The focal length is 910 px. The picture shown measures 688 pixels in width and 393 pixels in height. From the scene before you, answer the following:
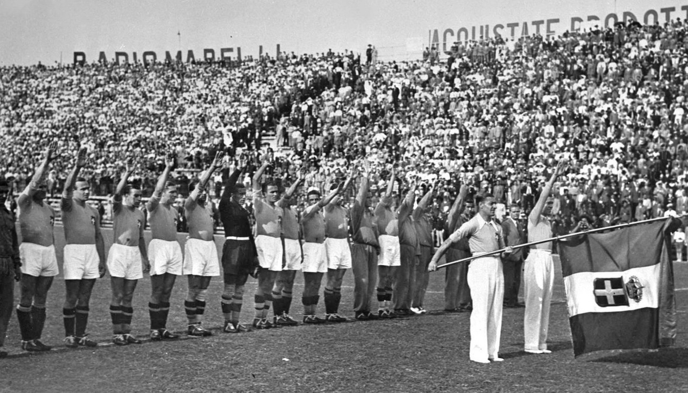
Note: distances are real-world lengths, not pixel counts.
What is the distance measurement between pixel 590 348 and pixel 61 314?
27.1 ft

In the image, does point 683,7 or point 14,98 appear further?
point 14,98

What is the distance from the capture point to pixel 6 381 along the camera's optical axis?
891 cm

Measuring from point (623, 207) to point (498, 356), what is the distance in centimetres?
1779

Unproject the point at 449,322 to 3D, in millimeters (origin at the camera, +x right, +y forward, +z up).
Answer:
(1629, 14062, -1949)

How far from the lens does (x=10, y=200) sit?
2867cm

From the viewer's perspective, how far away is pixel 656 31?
36344mm

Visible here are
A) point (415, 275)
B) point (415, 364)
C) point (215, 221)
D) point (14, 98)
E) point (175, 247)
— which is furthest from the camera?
point (14, 98)

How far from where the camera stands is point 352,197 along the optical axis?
3128cm

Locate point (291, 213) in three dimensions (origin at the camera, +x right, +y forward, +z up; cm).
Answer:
(-80, 1384, -26)

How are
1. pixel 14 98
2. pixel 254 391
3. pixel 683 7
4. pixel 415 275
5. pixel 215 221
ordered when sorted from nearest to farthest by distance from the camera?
1. pixel 254 391
2. pixel 415 275
3. pixel 215 221
4. pixel 683 7
5. pixel 14 98

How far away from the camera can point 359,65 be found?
44312mm

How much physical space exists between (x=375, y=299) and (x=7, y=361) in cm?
855

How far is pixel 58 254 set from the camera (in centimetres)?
2559

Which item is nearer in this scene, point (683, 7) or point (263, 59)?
point (683, 7)

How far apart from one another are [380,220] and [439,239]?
14292 millimetres

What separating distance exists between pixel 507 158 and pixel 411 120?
6620mm

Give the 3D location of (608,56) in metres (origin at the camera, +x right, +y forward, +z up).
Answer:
(10.44, 35.72, 5.51)

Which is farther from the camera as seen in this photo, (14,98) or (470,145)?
(14,98)

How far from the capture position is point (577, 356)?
10258mm

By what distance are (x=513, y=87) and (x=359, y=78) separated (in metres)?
9.31

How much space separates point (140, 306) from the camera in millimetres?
15547

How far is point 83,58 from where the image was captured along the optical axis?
49.6 metres
